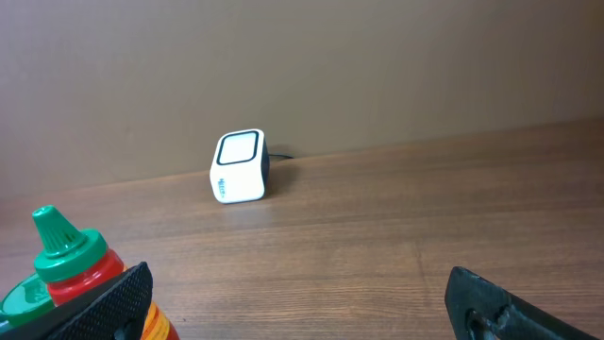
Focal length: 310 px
Input: Determine the left-right offset of the ribbed green cap near x=74, y=250 from the fingertips. Reply in plain English.
Output: 14.0 cm left, roughly.
Input: Would the gripper still be short of the ribbed green cap near x=74, y=250 after advancing 4 cm in the direction it points? Reply YES or NO.
Output: YES
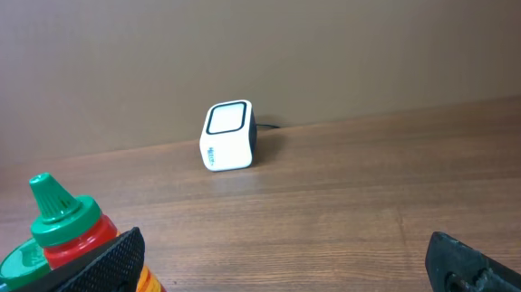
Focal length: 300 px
Input: Determine the left-right offset of the ribbed green cap near x=69, y=216 from the fingertips. Reply in plain English.
Output: 14.0 cm left, roughly.
Input: Would the gripper still be short of the ribbed green cap near x=69, y=216 after advancing 10 cm in the direction it points? Reply YES or NO.
Output: NO
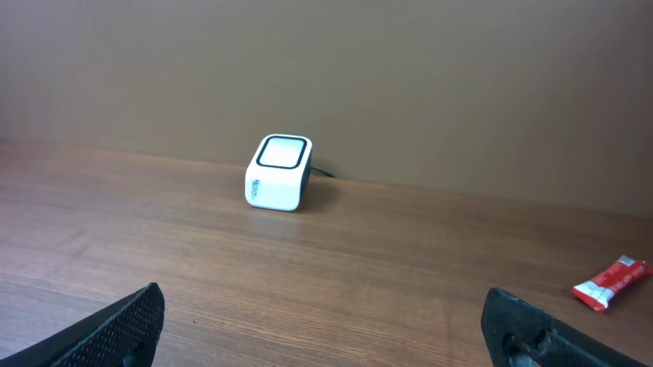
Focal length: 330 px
Input: Determine the left-right offset of the red packet near x=595, y=291 from the fingertips. Reply in plain English.
Output: 30.4 cm right, roughly.
Input: Would the gripper still be short of the red packet near x=595, y=291 after advancing 40 cm in the direction it points? Reply YES or NO.
Output: NO
